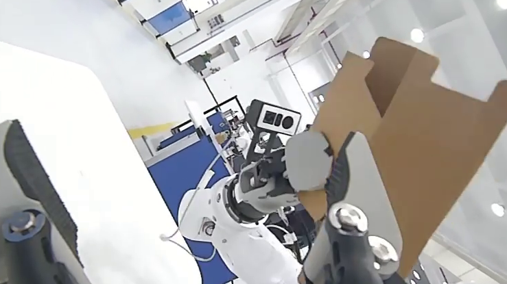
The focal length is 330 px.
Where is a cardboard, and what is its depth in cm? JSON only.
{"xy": [429, 135], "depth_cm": 24.7}
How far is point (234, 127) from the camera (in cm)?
292.0
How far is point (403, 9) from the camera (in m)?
5.184
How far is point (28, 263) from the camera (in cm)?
7.3
